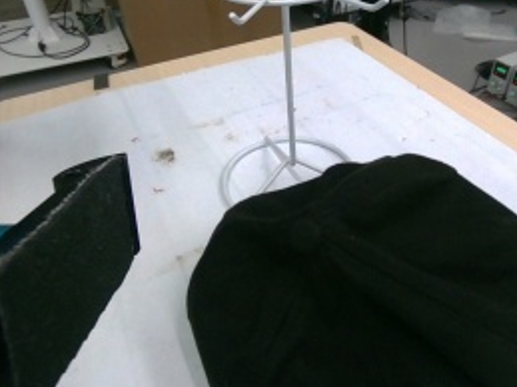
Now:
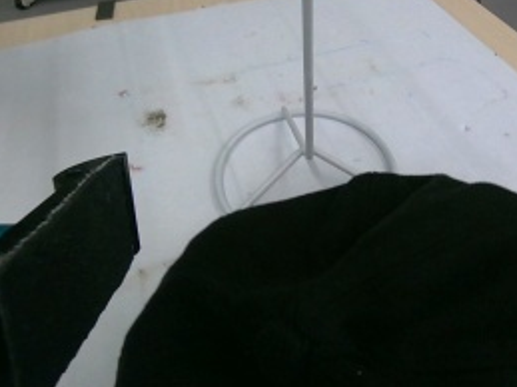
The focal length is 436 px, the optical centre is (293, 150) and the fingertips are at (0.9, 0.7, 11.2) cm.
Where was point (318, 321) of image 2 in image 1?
[325, 214]
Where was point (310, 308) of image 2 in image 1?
[319, 209]
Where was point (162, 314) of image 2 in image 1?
[221, 248]
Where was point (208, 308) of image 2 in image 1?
[254, 231]
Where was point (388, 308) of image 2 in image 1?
[363, 210]
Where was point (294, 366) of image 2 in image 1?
[315, 240]
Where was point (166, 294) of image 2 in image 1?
[223, 235]
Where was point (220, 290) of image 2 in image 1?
[260, 219]
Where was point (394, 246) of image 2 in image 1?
[361, 180]
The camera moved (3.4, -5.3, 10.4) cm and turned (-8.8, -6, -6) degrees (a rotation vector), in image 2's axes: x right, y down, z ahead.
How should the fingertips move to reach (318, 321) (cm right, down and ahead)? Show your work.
Same point in image 1: (325, 214)
Lens distortion: small
Without the rotation = (325, 214) rotated by (8.8, 6, 6) degrees = (367, 152)
Disparity in y = 152 - 321 = -169 px
Pixels from centre = 152 - 150 = 2 px
Depth = (focal length * move down - pixels from centre * move ahead) / disparity = (436 * (-5.3) - 2 * 10.4) / (-169) = (-2310.8 - 20.8) / (-169) = -2331.6 / (-169) = 13.8 cm
Right of the camera = (x - centre x) * depth / focal length = (318 - 293) * 13.8 / 436 = 0.8 cm
Down from the camera = (y - centre y) * depth / focal length = (321 - 150) * 13.8 / 436 = 5.4 cm
From the fingertips = (right, down, depth) - fingertips = (0.8, 5.4, 13.8) - (0.9, 0.7, 11.2) = (-0.1, 4.7, 2.6) cm
Would the fingertips close on that exact spot? no
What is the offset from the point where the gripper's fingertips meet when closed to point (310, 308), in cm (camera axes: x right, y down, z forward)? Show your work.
Same point in image 1: (319, 209)
Lens distortion: small
Without the rotation = (319, 209) rotated by (8.8, 6, 6) degrees = (362, 147)
Disparity in y = 147 - 308 = -161 px
Pixels from centre = 147 - 150 = -3 px
Depth = (focal length * move down - pixels from centre * move ahead) / disparity = (436 * (-5.3) - (-3) * 10.4) / (-161) = (-2310.8 - (-31.2)) / (-161) = -2279.6 / (-161) = 14.2 cm
Right of the camera = (x - centre x) * depth / focal length = (310 - 293) * 14.2 / 436 = 0.6 cm
Down from the camera = (y - centre y) * depth / focal length = (308 - 150) * 14.2 / 436 = 5.1 cm
From the fingertips = (right, down, depth) - fingertips = (0.6, 5.1, 14.2) - (0.9, 0.7, 11.2) = (-0.3, 4.4, 3.0) cm
Would the fingertips close on that exact spot? no
